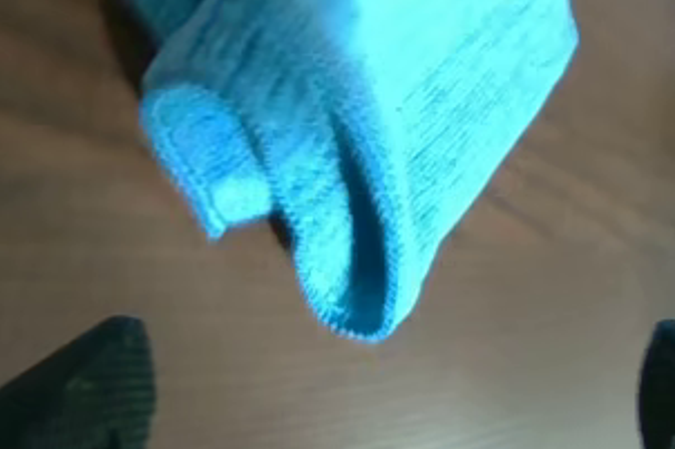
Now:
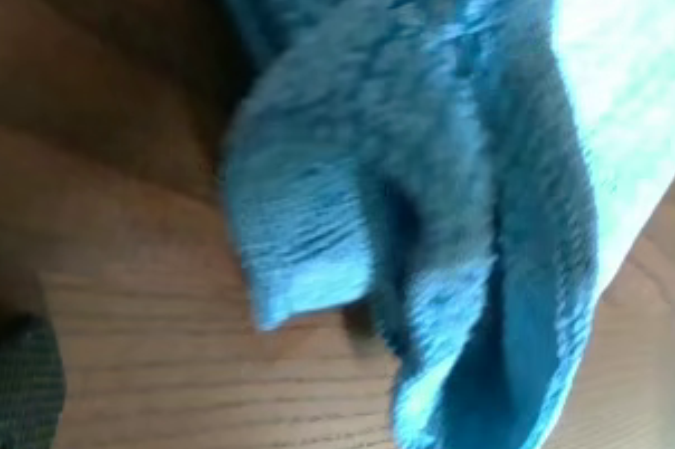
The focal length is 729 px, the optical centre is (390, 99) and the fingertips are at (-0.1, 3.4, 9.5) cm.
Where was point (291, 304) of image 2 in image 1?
[222, 214]
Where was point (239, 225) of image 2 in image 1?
[164, 157]
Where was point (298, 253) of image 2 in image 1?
[212, 174]
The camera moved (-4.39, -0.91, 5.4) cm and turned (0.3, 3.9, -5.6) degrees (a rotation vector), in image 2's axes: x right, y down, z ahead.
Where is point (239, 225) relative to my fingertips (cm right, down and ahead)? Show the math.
In image 1: (164, 157)
Lens distortion: small
Without the rotation = (164, 157) rotated by (-0.3, -3.9, 5.6) degrees = (103, 137)
Disparity in x = 103 − 239 = -136 px
Pixels from centre = 103 − 390 = -287 px
Depth = (focal length × move right − pixels from centre × move ahead) / disparity = (729 × (-4.39) − (-287) × 5.4) / (-136) = (-3200.31 − (-1549.8)) / (-136) = -1650.51 / (-136) = 12.1 cm
Right of the camera = (x − centre x) × depth / focal length = (239 − 390) × 12.1 / 729 = -2.5 cm
Down from the camera = (y − centre y) × depth / focal length = (225 − 99) × 12.1 / 729 = 2.1 cm
From the fingertips = (right, down, depth) − fingertips = (-2.5, 2.1, 12.1) − (-0.1, 3.4, 9.5) = (-2.4, -1.3, 2.6) cm
Between the fingers? no
